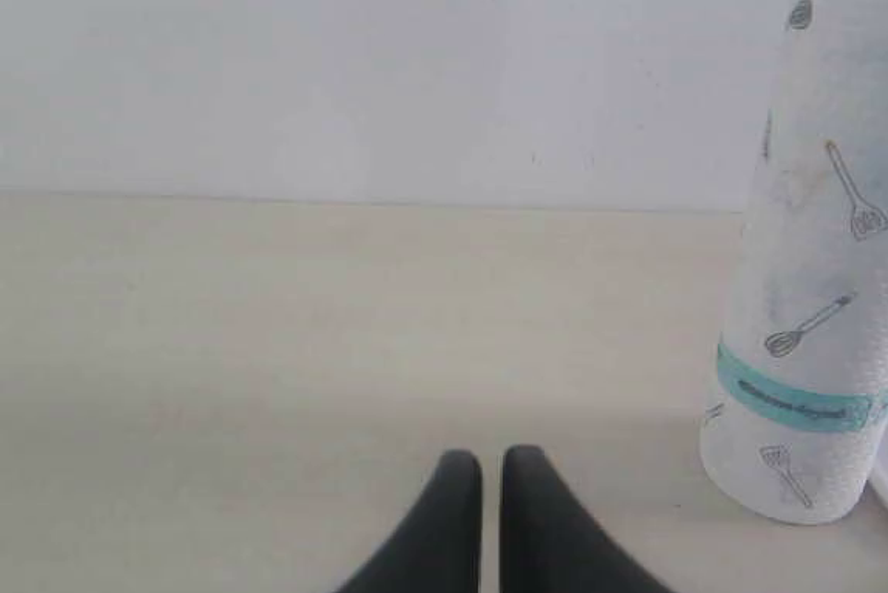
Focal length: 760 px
how far in front of the tool tip is the roll, along the approach

Approximately 0.191 meters

How far left/right must the TCP travel to sit in line with the roll?

Right: 0.134 meters

